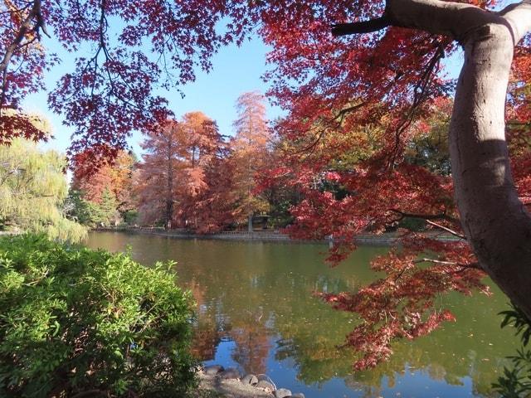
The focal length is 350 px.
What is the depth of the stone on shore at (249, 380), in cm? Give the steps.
Edges: (241, 379), (258, 381)
Physical size ≈ 19.8 cm
Size in the image = √((258 - 241)² + (381 - 379)²) = 17 px
Depth = focal length · physical size / size in the image = 350 · 19.8 / 17 = 407.6 cm
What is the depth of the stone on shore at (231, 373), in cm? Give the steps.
Edges: (219, 373), (240, 373)
Physical size ≈ 26.0 cm
Size in the image = 240 - 219 = 21 px
Depth = focal length · physical size / size in the image = 350 · 26.0 / 21 = 433.3 cm
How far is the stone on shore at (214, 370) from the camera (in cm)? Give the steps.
Edges: (202, 372), (224, 368)
Physical size ≈ 26.7 cm
Size in the image = √((224 - 202)² + (372 - 368)²) = 22 px
Depth = focal length · physical size / size in the image = 350 · 26.7 / 22 = 424.8 cm
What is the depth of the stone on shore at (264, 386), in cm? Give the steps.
Edges: (257, 382), (274, 390)
Physical size ≈ 21.0 cm
Size in the image = √((274 - 257)² + (390 - 382)²) = 19 px
Depth = focal length · physical size / size in the image = 350 · 21.0 / 19 = 386.8 cm
